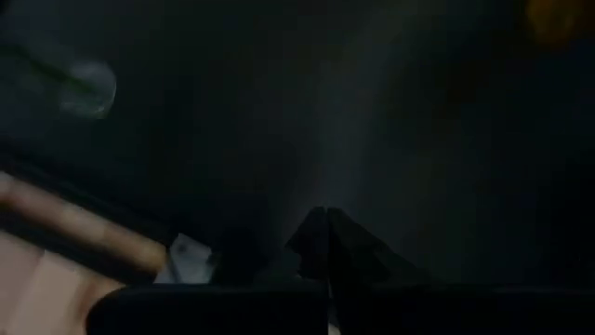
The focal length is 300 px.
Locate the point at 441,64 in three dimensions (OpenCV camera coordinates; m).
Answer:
(0.166, -0.124, 0.351)

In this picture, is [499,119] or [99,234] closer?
[99,234]

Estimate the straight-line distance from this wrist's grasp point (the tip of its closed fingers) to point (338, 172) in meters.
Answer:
0.239

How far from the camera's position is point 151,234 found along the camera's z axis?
1.060ft

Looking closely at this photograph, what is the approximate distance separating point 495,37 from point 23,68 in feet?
1.745

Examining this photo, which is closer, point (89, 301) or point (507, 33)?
point (89, 301)

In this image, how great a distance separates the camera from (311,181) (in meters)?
0.343

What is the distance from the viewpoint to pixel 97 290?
31.7 cm

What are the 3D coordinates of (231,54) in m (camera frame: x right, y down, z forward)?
(-0.075, -0.129, 0.334)

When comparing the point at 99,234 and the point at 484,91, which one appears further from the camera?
the point at 484,91

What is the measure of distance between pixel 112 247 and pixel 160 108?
158 millimetres

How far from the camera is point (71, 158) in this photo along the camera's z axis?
32.4 centimetres

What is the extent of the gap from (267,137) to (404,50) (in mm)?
188

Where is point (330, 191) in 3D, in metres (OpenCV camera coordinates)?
(0.035, 0.024, 0.345)

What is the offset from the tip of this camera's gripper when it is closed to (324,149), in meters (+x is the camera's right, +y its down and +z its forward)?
(0.019, -0.043, 0.234)

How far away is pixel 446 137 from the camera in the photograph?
0.353m

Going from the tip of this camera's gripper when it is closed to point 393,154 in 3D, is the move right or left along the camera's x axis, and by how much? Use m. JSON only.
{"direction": "right", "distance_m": 0.099}

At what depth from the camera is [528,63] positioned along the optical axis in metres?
0.358

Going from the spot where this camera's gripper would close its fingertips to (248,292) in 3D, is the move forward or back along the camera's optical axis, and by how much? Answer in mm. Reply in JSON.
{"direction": "back", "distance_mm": 74}

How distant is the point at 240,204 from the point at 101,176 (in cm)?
15.4

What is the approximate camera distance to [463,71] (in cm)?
35.3

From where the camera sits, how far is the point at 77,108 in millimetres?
323

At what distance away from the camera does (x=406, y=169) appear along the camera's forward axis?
0.350 metres

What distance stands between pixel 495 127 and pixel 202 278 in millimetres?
376

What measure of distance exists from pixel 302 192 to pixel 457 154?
0.189 meters
